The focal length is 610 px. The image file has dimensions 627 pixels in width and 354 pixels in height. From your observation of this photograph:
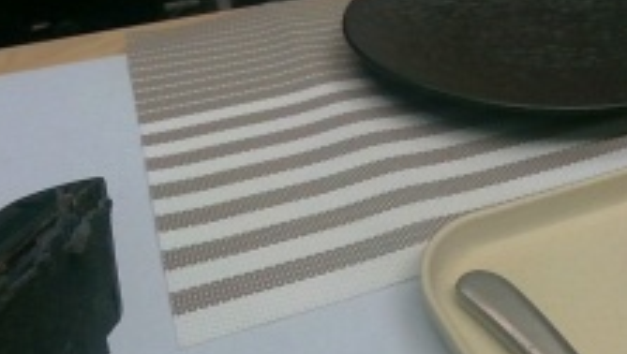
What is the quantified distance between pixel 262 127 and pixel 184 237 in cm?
8.4

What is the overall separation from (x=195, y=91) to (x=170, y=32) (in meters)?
0.094

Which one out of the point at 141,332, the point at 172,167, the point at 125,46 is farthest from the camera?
the point at 125,46

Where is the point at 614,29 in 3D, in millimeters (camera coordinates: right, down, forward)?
(178, -87, 348)

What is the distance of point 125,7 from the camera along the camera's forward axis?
166.9cm

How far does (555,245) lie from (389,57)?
0.455 ft

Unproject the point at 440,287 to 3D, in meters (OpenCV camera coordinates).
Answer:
(0.043, 0.037, 0.203)

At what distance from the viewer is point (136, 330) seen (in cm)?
20.8

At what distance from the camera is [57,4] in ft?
5.621

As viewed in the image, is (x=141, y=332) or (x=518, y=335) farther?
(x=141, y=332)

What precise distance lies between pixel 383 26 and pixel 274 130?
10.3 cm

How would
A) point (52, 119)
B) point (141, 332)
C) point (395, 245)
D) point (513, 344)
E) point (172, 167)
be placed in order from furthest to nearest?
point (52, 119) > point (172, 167) > point (395, 245) > point (141, 332) > point (513, 344)

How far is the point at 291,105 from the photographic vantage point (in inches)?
12.69

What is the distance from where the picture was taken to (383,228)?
23.8 centimetres

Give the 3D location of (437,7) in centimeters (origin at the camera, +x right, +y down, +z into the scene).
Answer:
(7.9, -10.9, 38.6)

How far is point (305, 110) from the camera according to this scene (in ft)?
1.036

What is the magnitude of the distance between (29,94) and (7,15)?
4.948 ft

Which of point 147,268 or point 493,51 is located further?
point 493,51

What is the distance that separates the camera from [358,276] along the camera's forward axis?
0.219 meters

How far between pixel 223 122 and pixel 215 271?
0.106 meters

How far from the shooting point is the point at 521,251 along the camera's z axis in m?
0.217

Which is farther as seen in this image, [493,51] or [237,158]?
[493,51]

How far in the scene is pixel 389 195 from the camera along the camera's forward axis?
0.836 ft
